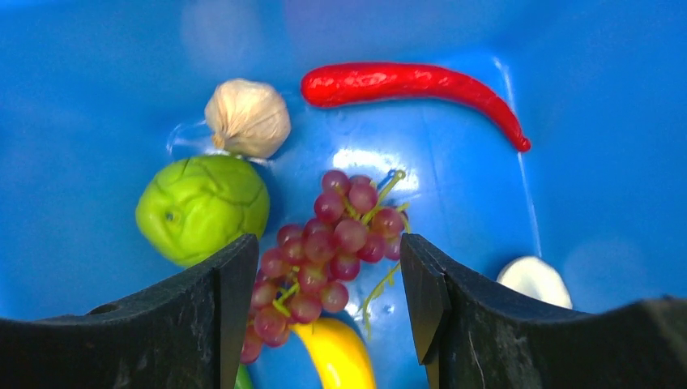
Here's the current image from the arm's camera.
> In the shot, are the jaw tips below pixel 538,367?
no
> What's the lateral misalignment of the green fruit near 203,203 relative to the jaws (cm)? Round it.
left by 6 cm
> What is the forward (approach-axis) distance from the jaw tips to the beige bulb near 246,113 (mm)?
80 mm
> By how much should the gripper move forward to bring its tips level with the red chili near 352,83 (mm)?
106 mm
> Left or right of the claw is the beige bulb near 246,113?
left
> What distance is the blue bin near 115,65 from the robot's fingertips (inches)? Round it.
5 in
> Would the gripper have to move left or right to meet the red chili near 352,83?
right
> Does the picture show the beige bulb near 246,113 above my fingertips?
yes
